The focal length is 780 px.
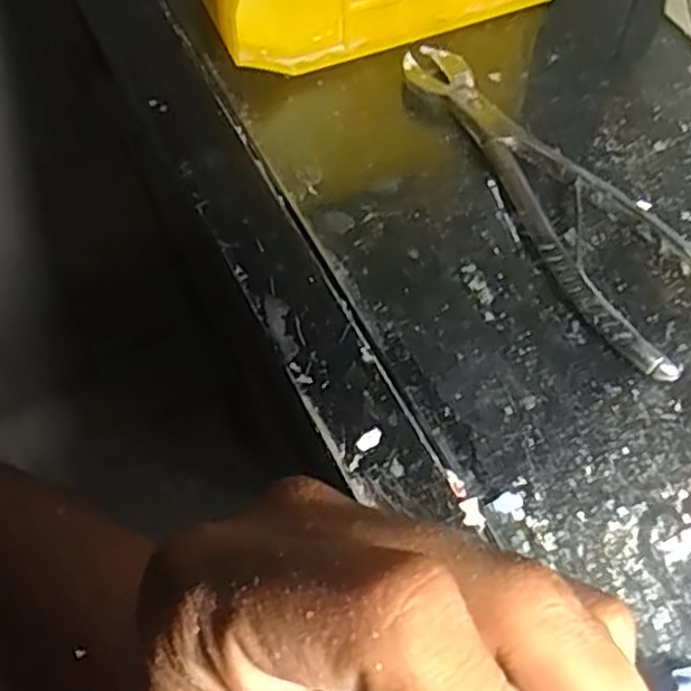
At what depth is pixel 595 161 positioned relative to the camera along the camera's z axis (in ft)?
1.14

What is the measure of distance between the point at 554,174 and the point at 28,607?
0.28m

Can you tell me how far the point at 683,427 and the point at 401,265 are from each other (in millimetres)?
127

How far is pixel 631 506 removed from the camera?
26.8 centimetres

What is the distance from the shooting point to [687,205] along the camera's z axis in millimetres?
333

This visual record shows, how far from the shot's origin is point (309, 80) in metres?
0.38

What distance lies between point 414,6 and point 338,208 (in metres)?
0.12

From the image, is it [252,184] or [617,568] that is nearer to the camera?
[617,568]

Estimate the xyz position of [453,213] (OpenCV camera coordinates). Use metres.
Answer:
(0.046, -0.057, 0.335)

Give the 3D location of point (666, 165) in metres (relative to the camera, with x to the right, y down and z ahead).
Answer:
(0.145, -0.082, 0.346)

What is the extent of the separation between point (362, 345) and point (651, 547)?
128 millimetres

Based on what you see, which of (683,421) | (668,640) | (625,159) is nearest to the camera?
(668,640)

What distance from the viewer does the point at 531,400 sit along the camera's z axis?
11.42 inches

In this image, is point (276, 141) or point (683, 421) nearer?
point (683, 421)

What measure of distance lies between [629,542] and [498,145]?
17.9 cm

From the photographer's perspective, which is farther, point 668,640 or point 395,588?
point 668,640

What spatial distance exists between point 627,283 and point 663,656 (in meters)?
0.15

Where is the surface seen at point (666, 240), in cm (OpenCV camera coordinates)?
(13.2, -4.3, 31.4)

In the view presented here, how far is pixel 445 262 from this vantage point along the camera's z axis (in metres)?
0.32

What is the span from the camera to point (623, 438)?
281mm

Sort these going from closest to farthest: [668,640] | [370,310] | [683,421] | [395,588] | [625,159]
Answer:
[395,588] < [668,640] < [683,421] < [370,310] < [625,159]

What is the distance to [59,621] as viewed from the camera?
0.30 m

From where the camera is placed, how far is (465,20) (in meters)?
0.39
